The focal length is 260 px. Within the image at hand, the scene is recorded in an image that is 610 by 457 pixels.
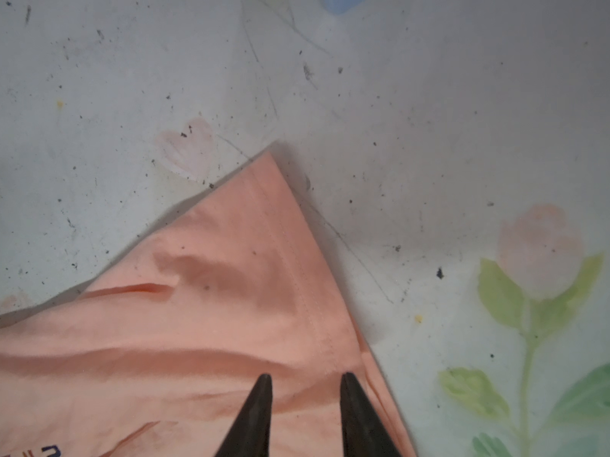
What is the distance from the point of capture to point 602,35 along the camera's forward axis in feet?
0.398

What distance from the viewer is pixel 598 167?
0.125 meters

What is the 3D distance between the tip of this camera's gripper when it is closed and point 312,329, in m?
0.050

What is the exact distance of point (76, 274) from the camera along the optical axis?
0.170 meters

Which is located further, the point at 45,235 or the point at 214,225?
the point at 45,235

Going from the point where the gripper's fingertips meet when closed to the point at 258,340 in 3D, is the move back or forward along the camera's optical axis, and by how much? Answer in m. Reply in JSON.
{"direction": "forward", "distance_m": 0.054}

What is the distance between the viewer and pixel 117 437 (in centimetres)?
17.3

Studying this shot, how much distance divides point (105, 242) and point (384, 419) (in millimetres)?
201

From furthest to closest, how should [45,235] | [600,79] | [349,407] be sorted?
[45,235], [600,79], [349,407]

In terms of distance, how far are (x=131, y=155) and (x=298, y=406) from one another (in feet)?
0.564

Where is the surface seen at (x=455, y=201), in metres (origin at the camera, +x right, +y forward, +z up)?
(0.079, 0.135, 0.013)

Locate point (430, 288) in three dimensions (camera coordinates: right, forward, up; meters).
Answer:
(0.069, 0.140, -0.032)

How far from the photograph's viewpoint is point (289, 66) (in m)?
0.141

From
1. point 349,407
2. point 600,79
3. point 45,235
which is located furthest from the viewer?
point 45,235

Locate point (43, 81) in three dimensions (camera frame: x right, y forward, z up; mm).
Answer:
(-159, 162, 84)

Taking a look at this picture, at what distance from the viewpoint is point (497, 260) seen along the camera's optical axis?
134 mm

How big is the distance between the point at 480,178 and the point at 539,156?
0.028 meters

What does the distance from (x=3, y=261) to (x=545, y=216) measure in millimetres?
334

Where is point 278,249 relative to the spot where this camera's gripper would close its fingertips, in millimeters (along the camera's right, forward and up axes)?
(-14, 49, 43)

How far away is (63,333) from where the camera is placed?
15.7cm

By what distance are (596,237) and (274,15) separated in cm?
19.6

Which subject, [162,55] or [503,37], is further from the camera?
[162,55]

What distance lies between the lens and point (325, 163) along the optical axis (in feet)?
0.468

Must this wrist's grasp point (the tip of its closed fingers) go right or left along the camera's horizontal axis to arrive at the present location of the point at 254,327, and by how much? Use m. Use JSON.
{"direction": "left", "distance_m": 0.028}

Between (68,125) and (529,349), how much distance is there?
29.5cm

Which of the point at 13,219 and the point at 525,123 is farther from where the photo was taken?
the point at 13,219

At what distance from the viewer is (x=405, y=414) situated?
14.8cm
